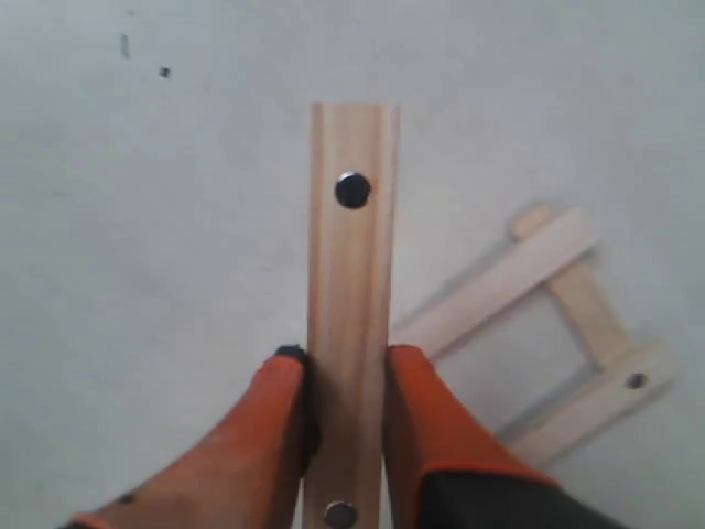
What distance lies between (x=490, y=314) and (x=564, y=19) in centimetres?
12.5

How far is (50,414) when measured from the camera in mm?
223

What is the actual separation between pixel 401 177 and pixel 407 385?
140 mm

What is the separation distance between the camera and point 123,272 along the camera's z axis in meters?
0.218

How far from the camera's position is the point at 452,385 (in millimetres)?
239

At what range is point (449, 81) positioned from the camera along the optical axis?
0.723 ft

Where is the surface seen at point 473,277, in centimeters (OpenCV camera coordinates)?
(5.2, 1.5, 23.3)

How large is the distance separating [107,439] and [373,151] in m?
0.192

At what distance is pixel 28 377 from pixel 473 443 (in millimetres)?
208

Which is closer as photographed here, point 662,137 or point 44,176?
point 44,176

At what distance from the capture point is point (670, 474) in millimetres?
257

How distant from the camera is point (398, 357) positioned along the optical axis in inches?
4.25

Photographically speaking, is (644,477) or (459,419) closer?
(459,419)

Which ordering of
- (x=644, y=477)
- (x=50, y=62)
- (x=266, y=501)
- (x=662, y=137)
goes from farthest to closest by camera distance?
(x=644, y=477) → (x=662, y=137) → (x=50, y=62) → (x=266, y=501)

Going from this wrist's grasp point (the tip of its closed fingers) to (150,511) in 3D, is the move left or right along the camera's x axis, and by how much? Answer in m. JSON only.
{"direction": "left", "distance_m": 0.021}

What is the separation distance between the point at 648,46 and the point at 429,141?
0.099m

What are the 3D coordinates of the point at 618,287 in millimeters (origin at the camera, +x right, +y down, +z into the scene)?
(117, 20, 239)

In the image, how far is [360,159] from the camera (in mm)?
100

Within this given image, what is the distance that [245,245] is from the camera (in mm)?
222

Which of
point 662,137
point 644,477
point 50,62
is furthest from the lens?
point 644,477

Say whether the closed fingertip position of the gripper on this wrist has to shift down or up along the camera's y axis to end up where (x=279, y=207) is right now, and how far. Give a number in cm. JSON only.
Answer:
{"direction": "up", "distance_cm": 4.6}

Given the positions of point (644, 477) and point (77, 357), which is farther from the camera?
point (644, 477)

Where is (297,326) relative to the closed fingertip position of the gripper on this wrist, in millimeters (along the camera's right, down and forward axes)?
(-22, 4, 109)

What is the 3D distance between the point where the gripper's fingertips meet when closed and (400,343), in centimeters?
11.2

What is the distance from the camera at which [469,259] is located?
0.232 m

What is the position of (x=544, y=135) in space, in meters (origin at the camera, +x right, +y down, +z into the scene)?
(0.081, -0.044, 0.228)

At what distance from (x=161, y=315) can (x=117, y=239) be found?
3.5 centimetres
